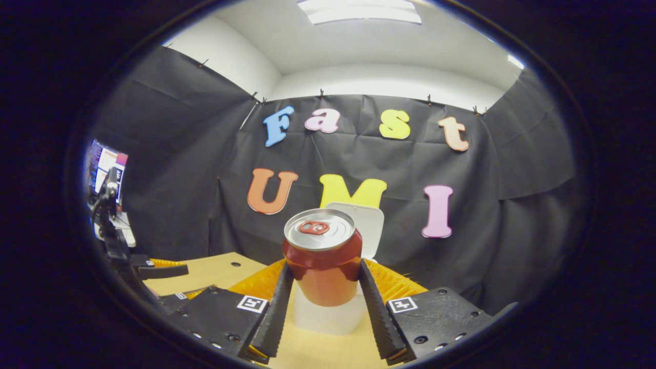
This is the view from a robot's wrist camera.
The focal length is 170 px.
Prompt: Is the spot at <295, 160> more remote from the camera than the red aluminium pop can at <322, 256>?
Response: Yes.

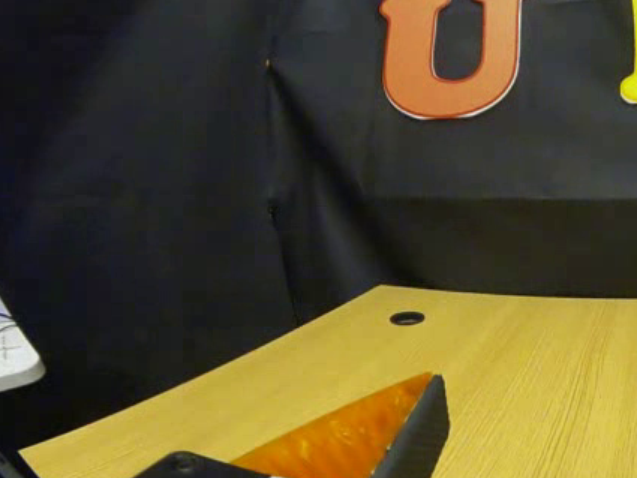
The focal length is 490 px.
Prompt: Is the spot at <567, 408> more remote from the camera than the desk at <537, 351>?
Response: No.

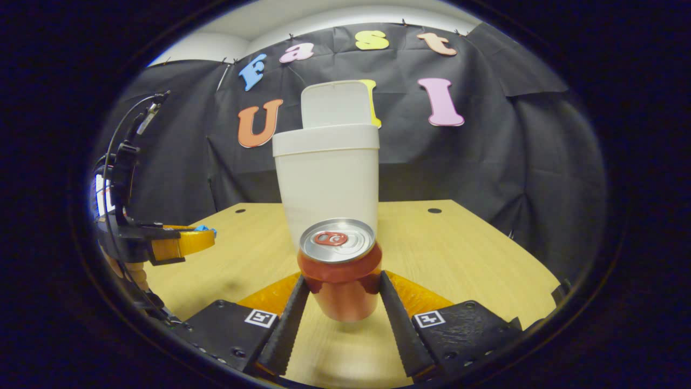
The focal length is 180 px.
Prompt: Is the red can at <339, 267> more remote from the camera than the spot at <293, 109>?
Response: No.

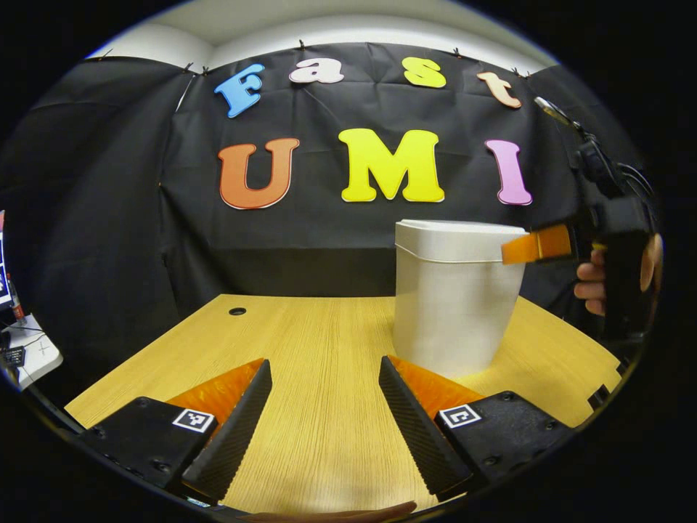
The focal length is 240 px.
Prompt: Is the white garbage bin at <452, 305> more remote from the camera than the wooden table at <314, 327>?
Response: No.

